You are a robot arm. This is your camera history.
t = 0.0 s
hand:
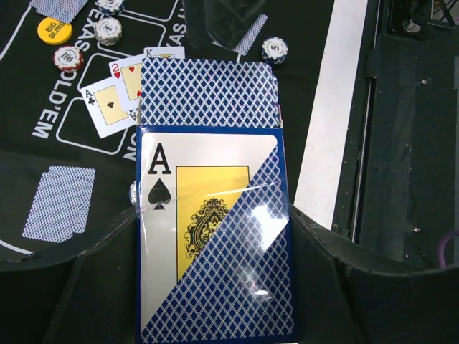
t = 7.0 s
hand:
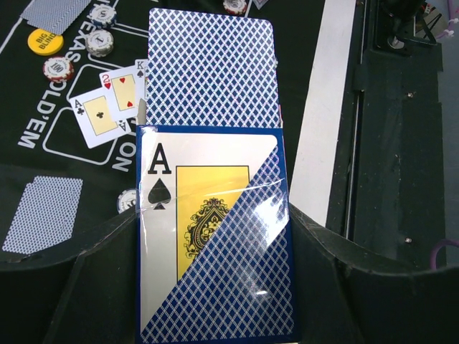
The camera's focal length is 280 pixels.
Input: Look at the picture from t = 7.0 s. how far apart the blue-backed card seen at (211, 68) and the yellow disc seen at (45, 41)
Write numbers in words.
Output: seventeen inches
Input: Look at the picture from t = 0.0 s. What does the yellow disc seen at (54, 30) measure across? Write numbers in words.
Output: two inches
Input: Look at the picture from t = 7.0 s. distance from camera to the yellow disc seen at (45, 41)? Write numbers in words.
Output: seventeen inches
